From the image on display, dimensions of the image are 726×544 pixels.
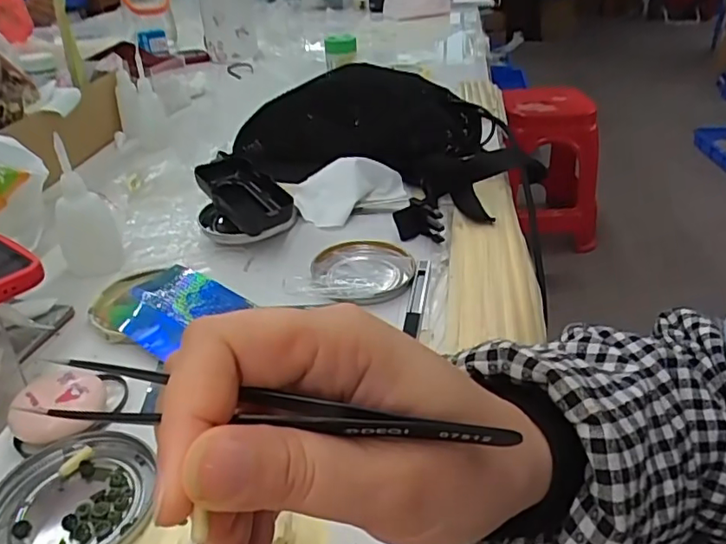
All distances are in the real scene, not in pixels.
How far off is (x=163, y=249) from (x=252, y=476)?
0.390 meters

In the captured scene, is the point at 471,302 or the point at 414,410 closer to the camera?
the point at 414,410

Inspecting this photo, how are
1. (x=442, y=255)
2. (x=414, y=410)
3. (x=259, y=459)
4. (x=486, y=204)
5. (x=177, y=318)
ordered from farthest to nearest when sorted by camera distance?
1. (x=486, y=204)
2. (x=442, y=255)
3. (x=177, y=318)
4. (x=414, y=410)
5. (x=259, y=459)

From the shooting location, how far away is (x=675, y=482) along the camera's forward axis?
22.3 centimetres

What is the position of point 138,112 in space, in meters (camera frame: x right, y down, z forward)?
(-0.282, -0.200, 0.713)

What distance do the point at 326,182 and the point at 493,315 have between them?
240mm

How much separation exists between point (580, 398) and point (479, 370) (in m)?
0.039

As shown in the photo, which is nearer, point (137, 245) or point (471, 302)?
point (471, 302)

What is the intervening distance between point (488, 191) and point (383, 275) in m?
0.190

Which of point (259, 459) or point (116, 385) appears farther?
point (116, 385)

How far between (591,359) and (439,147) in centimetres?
41.2

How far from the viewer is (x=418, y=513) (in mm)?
148

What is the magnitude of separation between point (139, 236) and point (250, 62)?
70.0cm

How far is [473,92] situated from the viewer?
0.881 m

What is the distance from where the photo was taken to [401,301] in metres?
0.414

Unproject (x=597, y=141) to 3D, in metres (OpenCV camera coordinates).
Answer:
(0.760, -0.423, 1.845)

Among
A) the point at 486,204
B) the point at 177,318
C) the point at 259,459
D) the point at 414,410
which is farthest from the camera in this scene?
the point at 486,204

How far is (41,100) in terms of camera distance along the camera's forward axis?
1.967ft

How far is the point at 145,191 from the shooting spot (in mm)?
581

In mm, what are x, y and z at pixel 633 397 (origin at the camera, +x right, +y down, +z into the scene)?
(103, 48, 217)

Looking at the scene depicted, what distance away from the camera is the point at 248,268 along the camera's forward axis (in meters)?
0.464

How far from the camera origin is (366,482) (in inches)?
5.62

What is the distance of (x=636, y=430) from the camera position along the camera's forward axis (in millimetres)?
206
